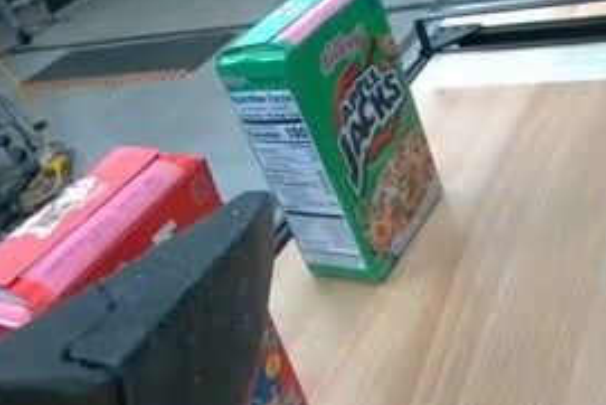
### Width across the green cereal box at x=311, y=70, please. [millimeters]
80 mm

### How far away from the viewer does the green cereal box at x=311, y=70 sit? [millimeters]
295 mm

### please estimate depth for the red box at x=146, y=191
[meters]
0.215 m

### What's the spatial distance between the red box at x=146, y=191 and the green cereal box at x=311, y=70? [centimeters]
9.8 cm

